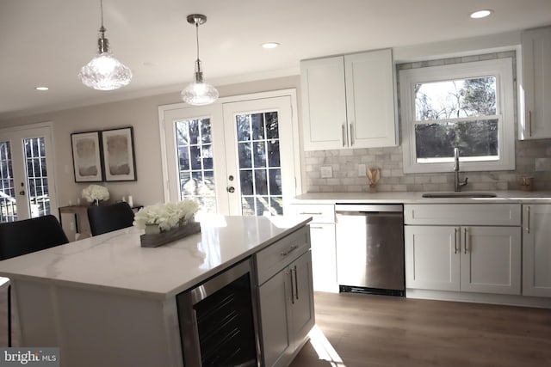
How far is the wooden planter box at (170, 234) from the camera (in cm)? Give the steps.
Edges: (140, 243), (200, 227)
Real size ≈ 32.8 cm
Size in the image = √((200 - 140)² + (243 - 227)²) = 62 px
Focal length ≈ 390 px
Distance from the camera = focal length · real size / size in the image = 390 · 32.8 / 62 = 206.3 cm
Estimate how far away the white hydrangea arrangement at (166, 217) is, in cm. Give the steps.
Edges: (133, 221), (198, 211)
Real size ≈ 34.8 cm
Size in the image = √((198 - 133)² + (221 - 211)²) = 66 px
Distance from the camera = focal length · real size / size in the image = 390 · 34.8 / 66 = 205.6 cm
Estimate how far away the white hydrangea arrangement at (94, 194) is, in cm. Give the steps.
Edges: (81, 195), (109, 192)
Real size ≈ 36.6 cm
Size in the image = √((109 - 81)² + (195 - 192)²) = 28 px
Distance from the camera = focal length · real size / size in the image = 390 · 36.6 / 28 = 509.8 cm
